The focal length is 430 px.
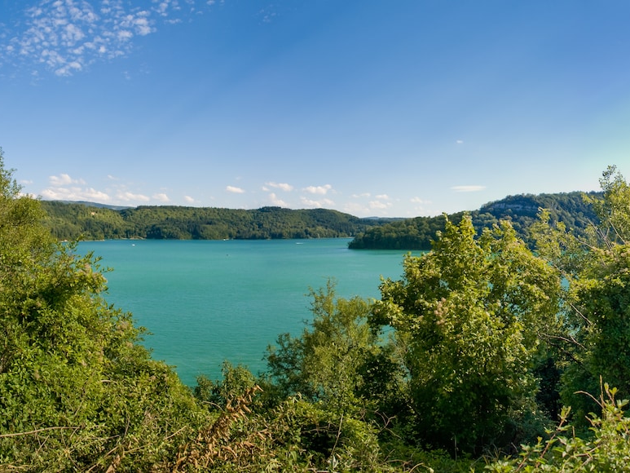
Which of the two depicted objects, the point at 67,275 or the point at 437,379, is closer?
the point at 67,275

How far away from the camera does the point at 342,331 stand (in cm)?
2404

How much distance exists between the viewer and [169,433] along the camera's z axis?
20.9ft

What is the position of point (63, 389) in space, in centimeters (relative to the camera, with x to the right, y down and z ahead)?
(-414, 253, 747)

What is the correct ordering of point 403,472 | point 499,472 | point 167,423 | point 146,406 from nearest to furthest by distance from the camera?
point 499,472 < point 403,472 < point 167,423 < point 146,406

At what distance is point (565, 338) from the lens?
12614 millimetres

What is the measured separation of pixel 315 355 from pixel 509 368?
13.8m

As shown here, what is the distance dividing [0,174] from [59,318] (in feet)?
44.5

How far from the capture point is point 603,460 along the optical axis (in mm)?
2603

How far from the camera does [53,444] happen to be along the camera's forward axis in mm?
5802

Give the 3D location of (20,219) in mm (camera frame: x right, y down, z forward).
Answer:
(-13020, -737, 20272)

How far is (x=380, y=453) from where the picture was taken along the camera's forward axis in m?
6.52

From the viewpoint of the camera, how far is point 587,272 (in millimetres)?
11839

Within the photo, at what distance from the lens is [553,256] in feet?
58.7

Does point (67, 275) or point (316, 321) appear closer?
point (67, 275)

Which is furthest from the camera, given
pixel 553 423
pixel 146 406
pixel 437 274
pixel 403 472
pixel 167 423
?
pixel 437 274

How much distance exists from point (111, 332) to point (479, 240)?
33.9ft

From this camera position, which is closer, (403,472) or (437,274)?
(403,472)

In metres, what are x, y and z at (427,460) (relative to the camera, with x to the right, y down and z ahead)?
(1.86, 3.66, 6.89)

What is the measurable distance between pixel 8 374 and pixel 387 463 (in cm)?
609

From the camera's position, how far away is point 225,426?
4.40 metres

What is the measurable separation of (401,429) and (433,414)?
1.28 m

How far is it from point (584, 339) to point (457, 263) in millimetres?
3755
